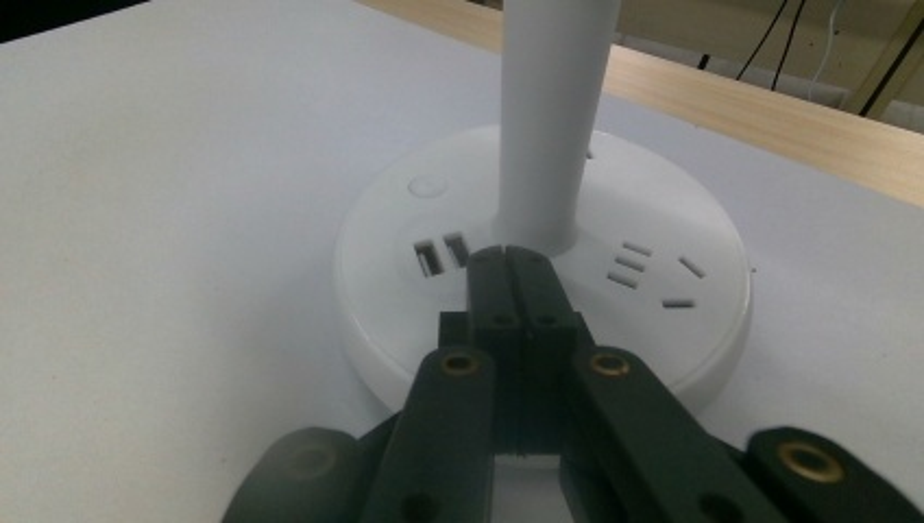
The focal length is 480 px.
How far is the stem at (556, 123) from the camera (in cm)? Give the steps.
Physical span ≈ 2.0 cm
Edges: (501, 121), (593, 125)
Span in pixels = √((593 − 501)² + (125 − 121)²) = 92 px
Depth = focal length × physical span ÷ span in pixels = 480 × 2.0 ÷ 92 = 10.4 cm
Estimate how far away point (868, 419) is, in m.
0.12
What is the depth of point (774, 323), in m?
0.14
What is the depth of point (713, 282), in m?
0.12
